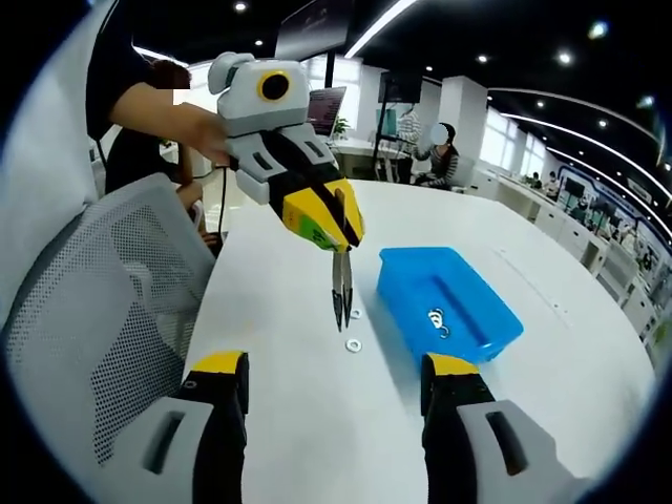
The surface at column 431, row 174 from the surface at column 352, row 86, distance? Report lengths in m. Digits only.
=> 2.91
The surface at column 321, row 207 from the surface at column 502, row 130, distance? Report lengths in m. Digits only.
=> 6.30
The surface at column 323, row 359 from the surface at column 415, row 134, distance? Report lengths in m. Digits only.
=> 2.43
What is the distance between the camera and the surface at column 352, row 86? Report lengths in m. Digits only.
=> 3.42
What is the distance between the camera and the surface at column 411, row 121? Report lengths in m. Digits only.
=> 2.10
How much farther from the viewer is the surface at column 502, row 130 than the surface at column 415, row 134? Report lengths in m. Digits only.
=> 1.73
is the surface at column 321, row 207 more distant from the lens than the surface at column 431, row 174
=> No
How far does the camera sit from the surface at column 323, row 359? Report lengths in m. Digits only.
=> 0.19
